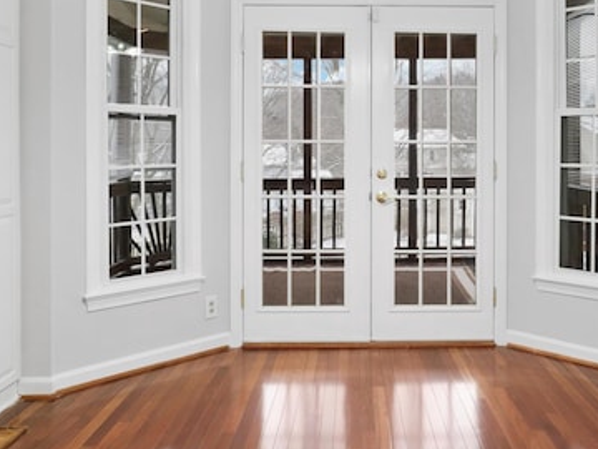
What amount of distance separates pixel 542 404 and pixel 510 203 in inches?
53.4

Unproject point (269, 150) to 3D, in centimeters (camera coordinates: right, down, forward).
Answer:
(-18, -47, 421)

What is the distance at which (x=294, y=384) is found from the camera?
3598 millimetres

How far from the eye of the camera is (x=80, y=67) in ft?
11.7

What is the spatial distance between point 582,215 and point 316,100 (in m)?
1.77

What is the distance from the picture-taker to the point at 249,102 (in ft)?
13.7

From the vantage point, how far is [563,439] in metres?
2.81

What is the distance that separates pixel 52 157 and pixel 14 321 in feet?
2.73

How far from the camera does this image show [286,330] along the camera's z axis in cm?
430

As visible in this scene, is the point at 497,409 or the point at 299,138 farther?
the point at 299,138

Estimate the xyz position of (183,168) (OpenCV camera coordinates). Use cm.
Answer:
(-69, -34, 410)

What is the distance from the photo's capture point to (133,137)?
3887 millimetres

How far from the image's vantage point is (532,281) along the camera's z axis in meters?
4.02

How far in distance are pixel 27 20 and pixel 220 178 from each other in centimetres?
137

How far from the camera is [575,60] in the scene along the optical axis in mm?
3762

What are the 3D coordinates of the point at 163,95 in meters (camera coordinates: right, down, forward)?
(-0.79, -0.77, 3.99)

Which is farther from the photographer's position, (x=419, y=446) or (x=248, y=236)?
(x=248, y=236)

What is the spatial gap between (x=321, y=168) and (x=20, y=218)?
171 centimetres

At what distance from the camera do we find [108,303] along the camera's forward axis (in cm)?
378

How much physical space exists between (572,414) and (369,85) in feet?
7.27

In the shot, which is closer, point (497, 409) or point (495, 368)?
point (497, 409)
